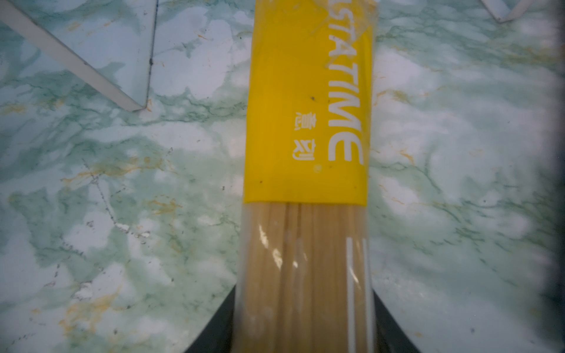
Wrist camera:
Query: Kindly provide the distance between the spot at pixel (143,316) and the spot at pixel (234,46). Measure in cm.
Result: 18 centimeters.
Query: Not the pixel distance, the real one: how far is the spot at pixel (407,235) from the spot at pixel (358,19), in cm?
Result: 12 centimeters.
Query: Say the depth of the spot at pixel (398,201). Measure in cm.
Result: 11 centimeters.
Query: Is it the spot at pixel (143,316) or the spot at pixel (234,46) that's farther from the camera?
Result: The spot at pixel (234,46).
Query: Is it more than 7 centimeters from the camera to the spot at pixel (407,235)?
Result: Yep.
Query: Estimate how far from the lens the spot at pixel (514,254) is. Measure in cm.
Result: 10 centimeters.
